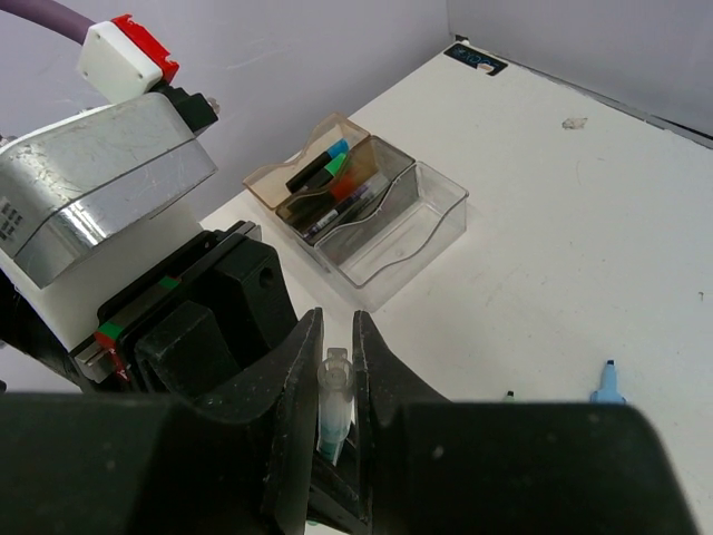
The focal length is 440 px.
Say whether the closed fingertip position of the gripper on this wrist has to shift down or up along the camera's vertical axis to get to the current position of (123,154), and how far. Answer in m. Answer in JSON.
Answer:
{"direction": "up", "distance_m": 0.042}

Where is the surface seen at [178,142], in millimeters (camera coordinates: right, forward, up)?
(-41, 100, 30)

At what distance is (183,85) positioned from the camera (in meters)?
0.555

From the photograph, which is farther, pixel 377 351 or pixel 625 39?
pixel 625 39

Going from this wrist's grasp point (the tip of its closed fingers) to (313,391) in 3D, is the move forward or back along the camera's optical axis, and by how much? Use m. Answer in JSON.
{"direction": "back", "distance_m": 0.037}

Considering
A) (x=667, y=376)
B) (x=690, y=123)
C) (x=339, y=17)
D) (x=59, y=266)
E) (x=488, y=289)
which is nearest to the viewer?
(x=59, y=266)

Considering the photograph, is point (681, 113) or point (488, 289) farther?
point (681, 113)

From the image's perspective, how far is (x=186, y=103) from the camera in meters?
0.108

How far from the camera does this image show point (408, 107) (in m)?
0.627

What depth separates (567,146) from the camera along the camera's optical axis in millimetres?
524

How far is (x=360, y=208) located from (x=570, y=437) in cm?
48.3

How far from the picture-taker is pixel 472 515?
29 millimetres

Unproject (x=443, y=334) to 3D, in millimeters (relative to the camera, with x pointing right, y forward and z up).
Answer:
(88, 442, -62)

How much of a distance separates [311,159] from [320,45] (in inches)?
7.17

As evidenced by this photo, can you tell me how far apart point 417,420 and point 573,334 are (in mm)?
430

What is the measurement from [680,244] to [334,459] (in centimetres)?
44.0

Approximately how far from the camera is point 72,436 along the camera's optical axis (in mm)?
32

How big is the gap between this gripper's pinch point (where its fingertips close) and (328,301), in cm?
34.7

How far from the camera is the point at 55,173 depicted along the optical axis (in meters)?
0.082

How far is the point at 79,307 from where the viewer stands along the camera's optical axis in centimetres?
12.0

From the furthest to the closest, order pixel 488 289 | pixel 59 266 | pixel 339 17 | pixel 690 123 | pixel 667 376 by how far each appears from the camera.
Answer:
pixel 339 17
pixel 690 123
pixel 488 289
pixel 667 376
pixel 59 266

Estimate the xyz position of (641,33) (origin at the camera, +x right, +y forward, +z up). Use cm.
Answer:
(33.5, 50.9, 28.3)

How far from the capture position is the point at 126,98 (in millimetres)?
102

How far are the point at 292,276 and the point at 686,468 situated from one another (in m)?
0.412

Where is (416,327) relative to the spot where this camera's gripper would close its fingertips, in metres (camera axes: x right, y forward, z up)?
(0.068, 0.304, -0.038)

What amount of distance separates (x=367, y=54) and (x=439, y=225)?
1.248ft

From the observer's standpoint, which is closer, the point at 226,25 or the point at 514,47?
the point at 226,25
